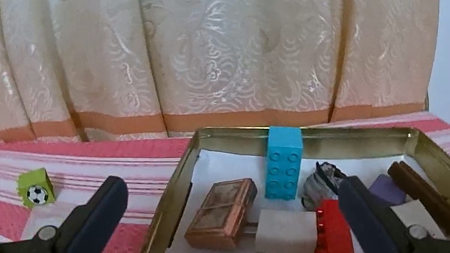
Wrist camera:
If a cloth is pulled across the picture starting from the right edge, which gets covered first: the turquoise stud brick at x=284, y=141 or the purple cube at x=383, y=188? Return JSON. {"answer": "the purple cube"}
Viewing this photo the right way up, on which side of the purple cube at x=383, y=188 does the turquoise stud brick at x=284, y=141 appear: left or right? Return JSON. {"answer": "left"}
